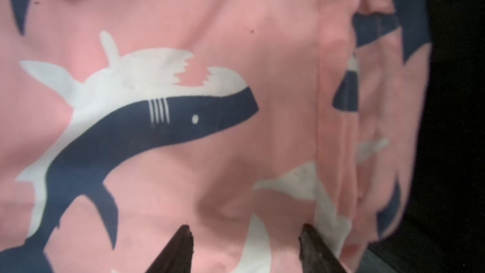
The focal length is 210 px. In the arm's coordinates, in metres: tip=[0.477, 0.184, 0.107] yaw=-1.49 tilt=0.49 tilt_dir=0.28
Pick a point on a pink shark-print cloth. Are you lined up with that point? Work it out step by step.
Pink shark-print cloth: pixel (187, 65)
Where the gripper would land: (238, 236)
Gap right in the image ≈ -0.021 m
Gap up in the image ≈ 0.070 m
Image right, in the arm's axes = (cos(yaw), sin(yaw)) = (cos(-1.49), sin(-1.49)) = (0.081, -0.997)
Image up, in the arm's axes = (-sin(yaw), cos(yaw)) = (0.997, 0.081)
Move = gap right × image right + gap up × image up = -0.021 × (0.081, -0.997) + 0.070 × (0.997, 0.081) = (0.068, 0.027) m
Target = tip + move = (0.477, 0.184) + (0.068, 0.027) = (0.545, 0.211) m
Distance to move = √(0.068² + 0.027²) = 0.073 m
Lined up (within 0.02 m)? 0.073 ≥ 0.02, so no
